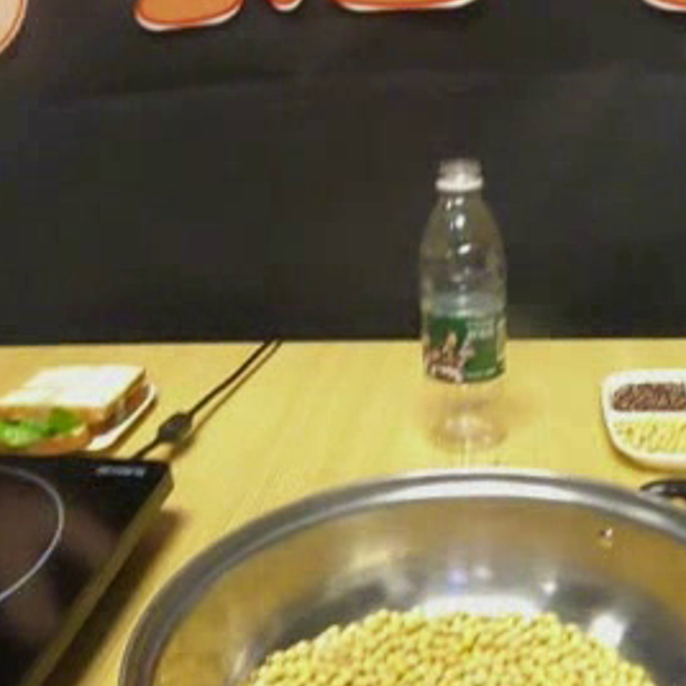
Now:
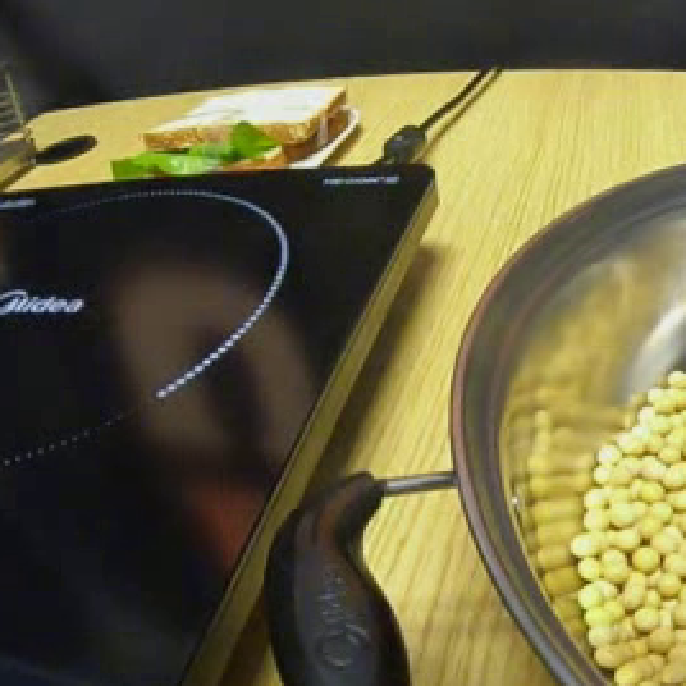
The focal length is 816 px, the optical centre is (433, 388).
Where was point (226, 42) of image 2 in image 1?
[66, 299]
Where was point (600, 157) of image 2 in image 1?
[322, 437]
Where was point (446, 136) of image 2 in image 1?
[215, 415]
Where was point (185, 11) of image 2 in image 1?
[32, 270]
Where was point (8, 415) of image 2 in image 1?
out of view
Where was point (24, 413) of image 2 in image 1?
out of view
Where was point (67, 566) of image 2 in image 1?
out of view
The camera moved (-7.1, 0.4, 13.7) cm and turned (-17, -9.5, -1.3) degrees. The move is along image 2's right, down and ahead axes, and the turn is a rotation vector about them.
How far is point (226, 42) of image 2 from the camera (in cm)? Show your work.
Match in image 1: (66, 299)
Lens distortion: too large to triangulate
Estimated depth ≈ 70.4 cm
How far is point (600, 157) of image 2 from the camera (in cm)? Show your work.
Match in image 1: (322, 437)
Lens distortion: too large to triangulate
Estimated depth ≈ 46.5 cm
